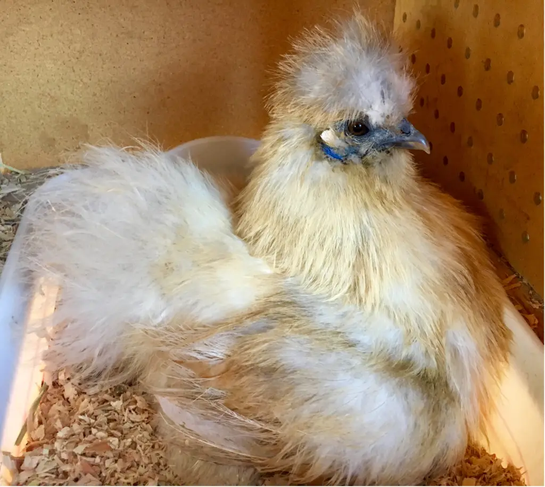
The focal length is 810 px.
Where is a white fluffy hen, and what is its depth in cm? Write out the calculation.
Pixel: (287, 286)
Edge pixels: (29, 217), (506, 342)
Apparent span = √((506 − 29)² + (342 − 217)²) = 493 px
Physical span ≈ 30.0 cm
Distance = focal length × physical span ÷ apparent span = 810 × 30.0 ÷ 493 = 49.3 cm
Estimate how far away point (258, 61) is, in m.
0.66
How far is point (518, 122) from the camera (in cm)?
50.5
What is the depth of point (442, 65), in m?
0.58
